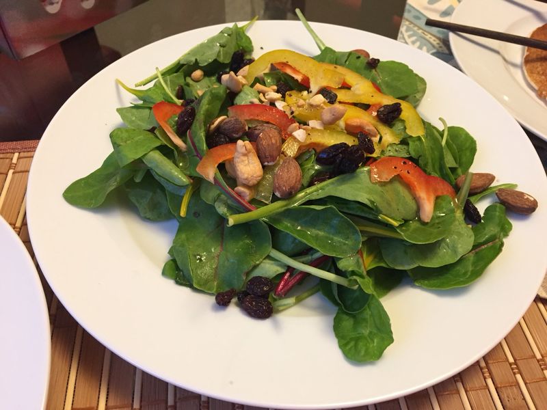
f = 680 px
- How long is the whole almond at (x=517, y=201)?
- 22 mm
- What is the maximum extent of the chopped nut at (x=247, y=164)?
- 23 mm
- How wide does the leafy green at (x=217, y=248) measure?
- 44 mm
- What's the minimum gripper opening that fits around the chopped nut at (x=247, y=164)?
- 12 mm
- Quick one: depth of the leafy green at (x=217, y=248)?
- 339 mm
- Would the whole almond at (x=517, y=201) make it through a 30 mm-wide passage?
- Yes
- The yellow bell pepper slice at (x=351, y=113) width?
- 17 mm
